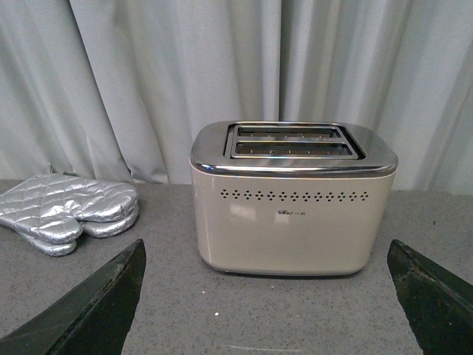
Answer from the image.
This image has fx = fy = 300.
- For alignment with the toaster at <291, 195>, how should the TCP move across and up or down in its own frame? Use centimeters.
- 5.4 centimeters to the right, 11.3 centimeters down
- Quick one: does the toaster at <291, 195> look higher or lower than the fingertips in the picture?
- higher
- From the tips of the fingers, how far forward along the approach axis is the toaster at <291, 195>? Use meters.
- 0.208 meters
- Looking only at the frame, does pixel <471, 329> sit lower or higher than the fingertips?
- lower
